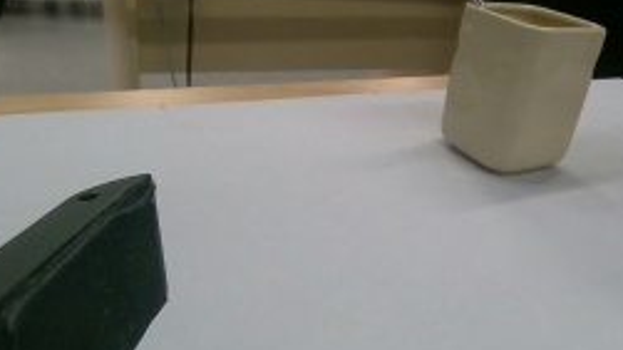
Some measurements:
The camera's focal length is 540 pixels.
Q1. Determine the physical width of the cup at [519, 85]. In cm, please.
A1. 9.4cm.

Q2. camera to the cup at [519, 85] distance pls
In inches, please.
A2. 14.1in.

